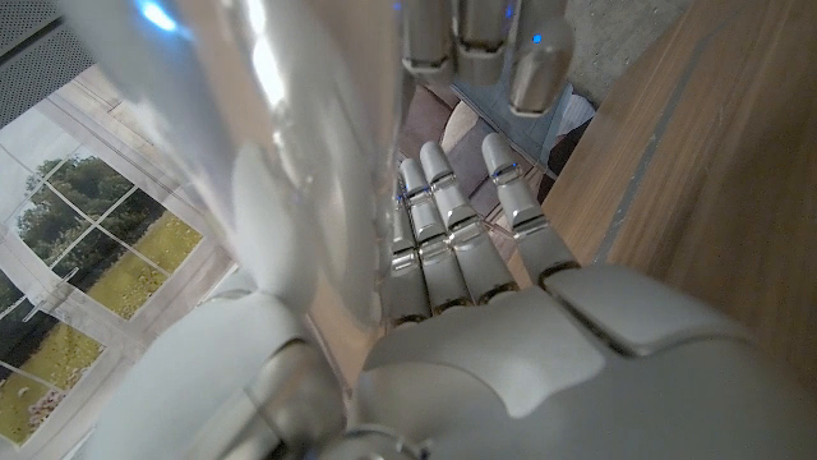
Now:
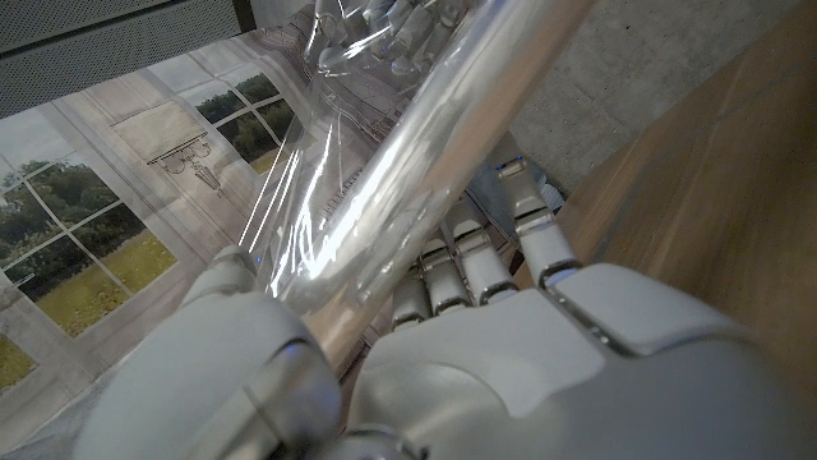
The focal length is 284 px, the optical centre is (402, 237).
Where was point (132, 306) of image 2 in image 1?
[171, 285]
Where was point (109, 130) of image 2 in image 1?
[107, 117]
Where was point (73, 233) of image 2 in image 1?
[101, 224]
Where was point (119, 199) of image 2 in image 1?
[134, 185]
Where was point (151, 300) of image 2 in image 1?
[187, 278]
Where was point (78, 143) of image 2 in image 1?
[82, 135]
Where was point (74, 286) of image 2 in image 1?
[116, 274]
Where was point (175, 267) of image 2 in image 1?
[202, 244]
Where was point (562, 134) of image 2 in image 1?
[589, 31]
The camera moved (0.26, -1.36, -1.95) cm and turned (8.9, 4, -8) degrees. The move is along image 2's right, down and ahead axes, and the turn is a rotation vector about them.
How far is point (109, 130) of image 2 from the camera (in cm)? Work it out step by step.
Same point in image 1: (107, 117)
Lens distortion: small, but non-square pixels can throw off triangulation
Depth ≈ 51.0 cm
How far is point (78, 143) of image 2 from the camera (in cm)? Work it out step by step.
Same point in image 1: (82, 135)
Lens distortion: small
Corrected for the turn = (82, 135) rotated by (-8.9, -4, 8) degrees = (69, 131)
Parallax in y = 131 − 143 = -12 px
Pixels from centre = 131 − 237 = -106 px
Depth = (focal length × move down − pixels from centre × move ahead) / parallax = (284 × (-1.36) − (-106) × (-1.95)) / (-12) = (-386.24 − 206.7) / (-12) = -592.94 / (-12) = 49.4 cm
